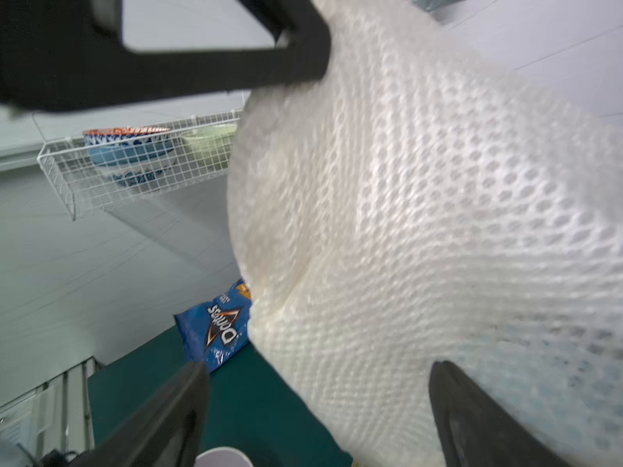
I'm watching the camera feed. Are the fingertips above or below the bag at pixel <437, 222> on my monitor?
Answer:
below
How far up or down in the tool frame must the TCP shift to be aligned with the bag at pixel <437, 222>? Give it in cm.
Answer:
up: 4.8
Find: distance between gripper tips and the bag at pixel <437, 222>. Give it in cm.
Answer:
6.7
